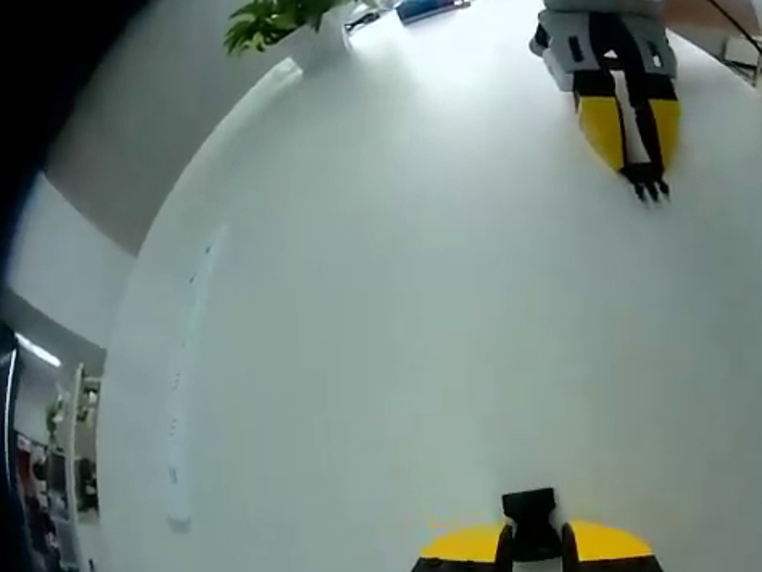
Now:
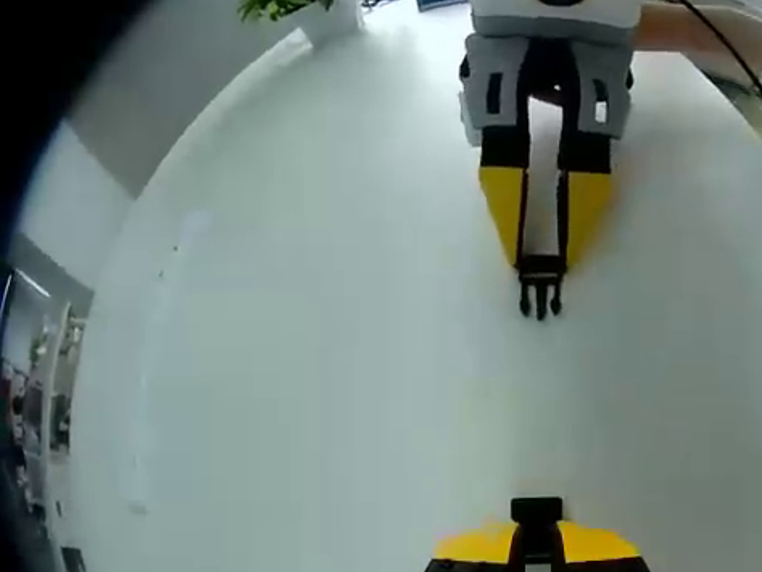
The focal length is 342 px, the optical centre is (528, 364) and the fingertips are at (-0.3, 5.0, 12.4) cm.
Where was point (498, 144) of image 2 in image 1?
[590, 82]
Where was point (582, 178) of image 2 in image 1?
[661, 103]
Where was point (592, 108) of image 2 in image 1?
[650, 58]
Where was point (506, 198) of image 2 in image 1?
[607, 121]
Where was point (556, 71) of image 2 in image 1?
[610, 39]
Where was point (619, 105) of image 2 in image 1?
[669, 55]
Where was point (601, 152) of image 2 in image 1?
[667, 87]
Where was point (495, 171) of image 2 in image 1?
[595, 101]
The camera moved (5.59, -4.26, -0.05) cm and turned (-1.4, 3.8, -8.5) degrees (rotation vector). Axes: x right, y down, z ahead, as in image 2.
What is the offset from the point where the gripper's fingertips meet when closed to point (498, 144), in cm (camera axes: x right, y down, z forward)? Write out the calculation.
In image 1: (590, 82)
Lens distortion: too large to triangulate
Depth by eye ≈ 13.9 cm
Right of the camera ≈ -1.4 cm
Down from the camera ≈ -10.6 cm
Offset = (right, down, depth) - fingertips = (-1.4, -10.6, 13.9) - (-0.3, 5.0, 12.4) = (-1.1, -15.6, 1.5) cm
Between the fingers? no
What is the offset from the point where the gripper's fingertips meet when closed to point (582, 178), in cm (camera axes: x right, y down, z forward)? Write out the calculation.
In image 1: (661, 103)
Lens distortion: too large to triangulate
Depth by eye ≈ 14.9 cm
Right of the camera ≈ 2.6 cm
Down from the camera ≈ -9.2 cm
Offset = (right, down, depth) - fingertips = (2.6, -9.2, 14.9) - (-0.3, 5.0, 12.4) = (2.9, -14.2, 2.5) cm
Between the fingers? no
